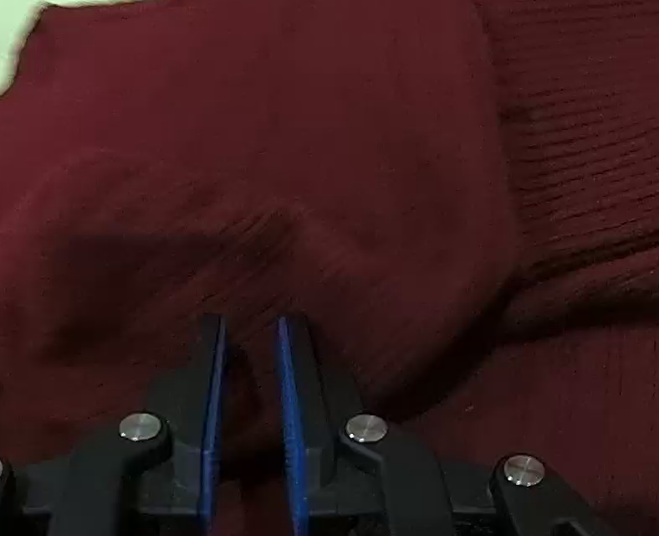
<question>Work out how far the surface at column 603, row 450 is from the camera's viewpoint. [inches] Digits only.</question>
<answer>4.1</answer>
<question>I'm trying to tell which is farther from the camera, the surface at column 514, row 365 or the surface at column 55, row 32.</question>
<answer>surface at column 55, row 32</answer>
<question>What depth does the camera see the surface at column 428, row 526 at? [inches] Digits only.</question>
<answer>2.5</answer>
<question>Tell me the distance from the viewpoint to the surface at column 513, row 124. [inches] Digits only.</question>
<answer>5.1</answer>
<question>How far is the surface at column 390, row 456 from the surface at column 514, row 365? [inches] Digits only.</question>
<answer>2.3</answer>
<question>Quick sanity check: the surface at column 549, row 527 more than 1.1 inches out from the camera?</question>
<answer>Yes.</answer>
